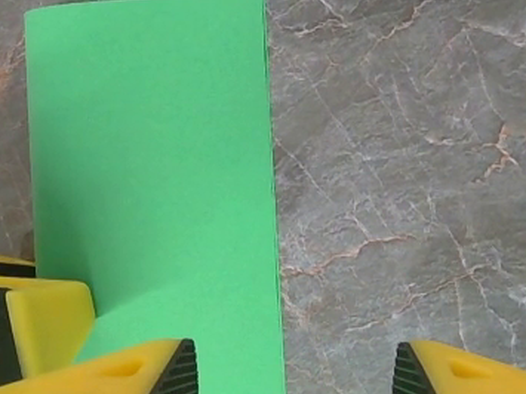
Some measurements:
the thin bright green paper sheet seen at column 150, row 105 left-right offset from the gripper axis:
1.9 inches to the left
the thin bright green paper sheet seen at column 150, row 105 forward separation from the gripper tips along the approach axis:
4.3 inches
